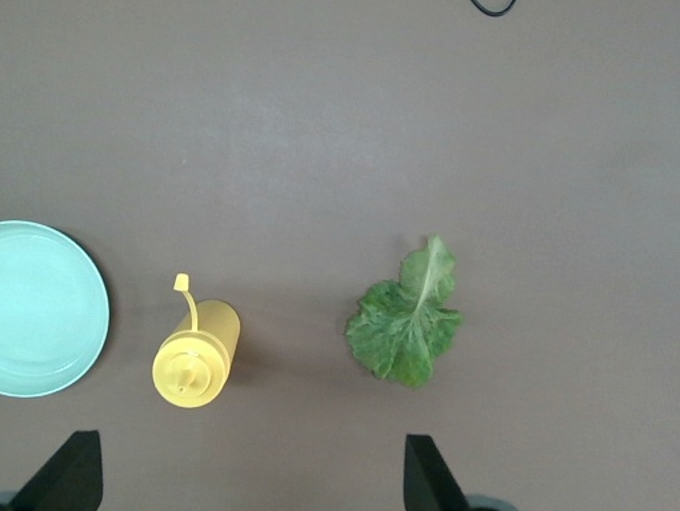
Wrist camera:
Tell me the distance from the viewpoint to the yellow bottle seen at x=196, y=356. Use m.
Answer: 0.418 metres
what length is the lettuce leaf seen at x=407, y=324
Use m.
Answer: 0.161 metres
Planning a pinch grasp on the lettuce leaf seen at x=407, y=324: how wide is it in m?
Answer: 0.106 metres
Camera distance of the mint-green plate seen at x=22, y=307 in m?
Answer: 0.583 metres
